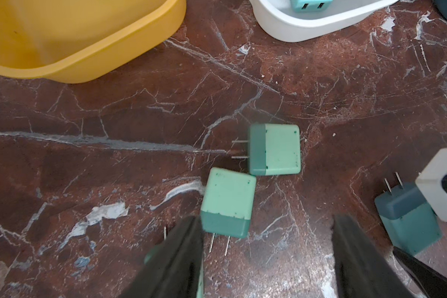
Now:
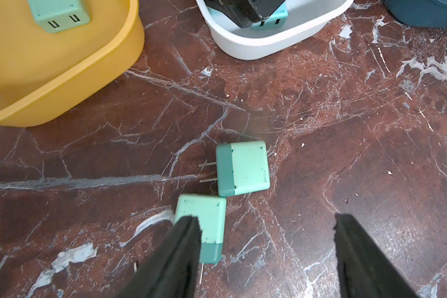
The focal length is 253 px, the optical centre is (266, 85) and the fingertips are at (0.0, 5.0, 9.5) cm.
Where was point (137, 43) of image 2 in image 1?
[180, 13]
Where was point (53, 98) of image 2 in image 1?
[98, 58]
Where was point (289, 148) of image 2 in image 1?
[319, 136]
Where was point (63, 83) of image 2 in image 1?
[109, 45]
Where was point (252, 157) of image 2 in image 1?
[285, 140]
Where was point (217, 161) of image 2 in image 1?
[250, 140]
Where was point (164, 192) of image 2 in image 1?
[195, 163]
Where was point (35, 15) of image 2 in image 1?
out of view
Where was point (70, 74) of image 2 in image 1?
[117, 36]
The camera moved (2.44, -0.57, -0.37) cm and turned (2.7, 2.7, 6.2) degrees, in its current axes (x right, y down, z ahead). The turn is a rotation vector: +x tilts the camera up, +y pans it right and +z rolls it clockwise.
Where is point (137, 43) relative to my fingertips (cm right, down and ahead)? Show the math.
Same point in image 1: (180, 13)
Lens distortion: small
Without the rotation = (180, 13) rotated by (-2.7, -2.7, -6.2) degrees = (161, 35)
Parallax in x = 161 − 137 = 24 px
Pixels from centre = 161 − 266 = -105 px
Depth = (focal length × move right − pixels from centre × move ahead) / parallax = (253 × 2.44 − (-105) × (-0.37)) / 24 = (617.32 − 38.85) / 24 = 578.47 / 24 = 24.1 cm
Right of the camera ≈ -12.3 cm
Down from the camera ≈ -3.7 cm
Offset = (right, down, depth) − fingertips = (-12.3, -3.7, 24.1) − (0.0, 5.0, 9.5) = (-12.3, -8.7, 14.6) cm
If I closed now, would that point be between the fingertips? no
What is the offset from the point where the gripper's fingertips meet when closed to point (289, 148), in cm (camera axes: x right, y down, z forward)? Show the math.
Same point in image 1: (319, 136)
Lens distortion: small
Without the rotation = (319, 136) rotated by (-2.7, -2.7, -6.2) degrees = (313, 143)
Parallax in x = 313 − 289 = 24 px
Pixels from centre = 313 − 266 = 47 px
Depth = (focal length × move right − pixels from centre × move ahead) / parallax = (253 × 2.44 − 47 × (-0.37)) / 24 = (617.32 − (-17.39)) / 24 = 634.71 / 24 = 26.4 cm
Right of the camera ≈ 2.4 cm
Down from the camera ≈ 6.2 cm
Offset = (right, down, depth) − fingertips = (2.4, 6.2, 26.4) − (0.0, 5.0, 9.5) = (2.4, 1.2, 16.9) cm
If I closed now, would that point be between the fingertips? no
